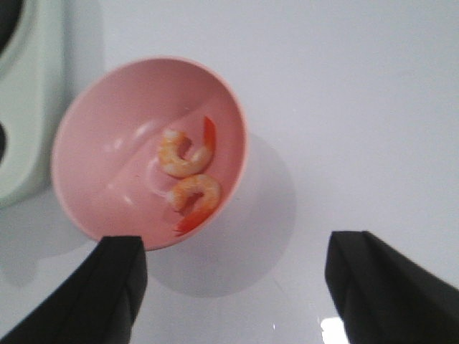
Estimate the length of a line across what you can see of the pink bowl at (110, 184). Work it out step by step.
Actual size ≈ 13.3 cm
Edges: (70, 218), (229, 90)
Size in the image = sqrt((229 - 70)^2 + (218 - 90)^2) = 204 px
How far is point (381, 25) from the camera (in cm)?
29.0
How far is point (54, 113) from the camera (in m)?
0.267
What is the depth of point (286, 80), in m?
0.290
